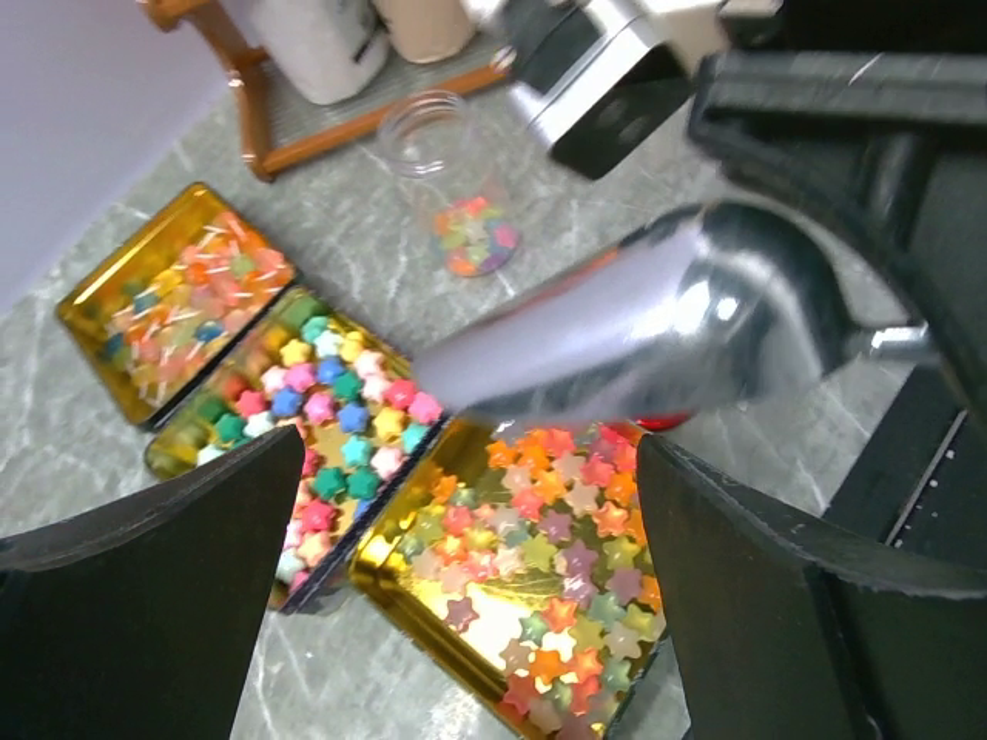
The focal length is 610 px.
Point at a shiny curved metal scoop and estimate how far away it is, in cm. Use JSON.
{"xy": [714, 307], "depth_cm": 12.7}
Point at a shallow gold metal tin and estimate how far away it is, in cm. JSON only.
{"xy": [412, 602], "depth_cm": 37.9}
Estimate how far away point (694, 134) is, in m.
0.120
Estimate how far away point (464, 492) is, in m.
0.398
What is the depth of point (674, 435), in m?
0.391
